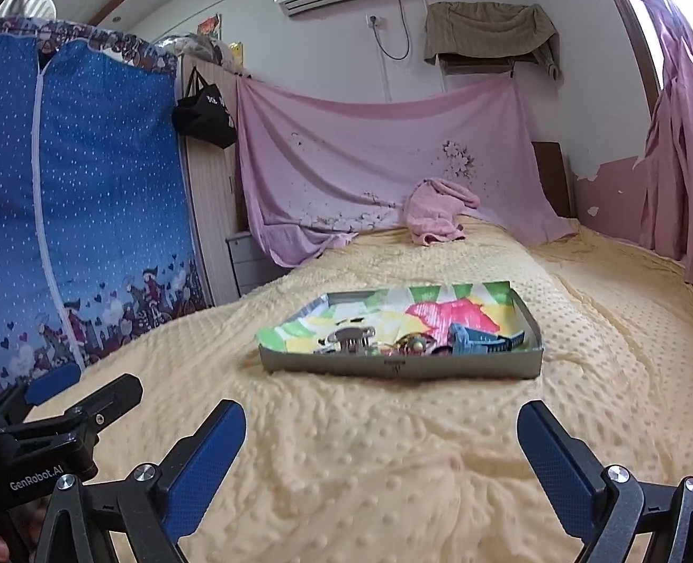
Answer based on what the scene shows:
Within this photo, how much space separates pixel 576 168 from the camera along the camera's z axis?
143.1cm

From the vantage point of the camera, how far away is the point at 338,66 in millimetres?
1740

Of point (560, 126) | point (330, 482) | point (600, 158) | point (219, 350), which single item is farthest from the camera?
point (560, 126)

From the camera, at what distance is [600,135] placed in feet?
3.59

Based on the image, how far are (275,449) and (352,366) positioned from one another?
136 mm

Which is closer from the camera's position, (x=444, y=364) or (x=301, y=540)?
(x=301, y=540)

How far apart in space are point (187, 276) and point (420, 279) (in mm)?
989

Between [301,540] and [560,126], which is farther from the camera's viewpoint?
[560,126]

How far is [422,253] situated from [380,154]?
0.94m

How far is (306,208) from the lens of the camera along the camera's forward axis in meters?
1.62

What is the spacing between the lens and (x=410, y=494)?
179 millimetres

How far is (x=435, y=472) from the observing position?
0.647ft

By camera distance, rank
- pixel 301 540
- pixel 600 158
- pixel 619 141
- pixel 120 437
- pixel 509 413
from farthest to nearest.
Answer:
pixel 600 158 → pixel 619 141 → pixel 120 437 → pixel 509 413 → pixel 301 540

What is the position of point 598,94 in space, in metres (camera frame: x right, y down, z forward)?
(1.140, -0.932, 0.995)

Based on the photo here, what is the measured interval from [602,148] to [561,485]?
67.10 inches

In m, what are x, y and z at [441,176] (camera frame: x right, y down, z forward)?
(0.513, -0.591, 1.683)

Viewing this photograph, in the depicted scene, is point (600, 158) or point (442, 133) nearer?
point (600, 158)

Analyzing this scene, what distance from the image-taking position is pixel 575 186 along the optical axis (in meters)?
1.49

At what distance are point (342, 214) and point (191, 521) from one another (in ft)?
5.11

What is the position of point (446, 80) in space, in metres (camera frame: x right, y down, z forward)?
(0.564, -1.230, 1.630)

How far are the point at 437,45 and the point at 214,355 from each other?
1915 mm

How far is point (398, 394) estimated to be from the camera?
0.32 m

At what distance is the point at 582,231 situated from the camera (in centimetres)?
123.4
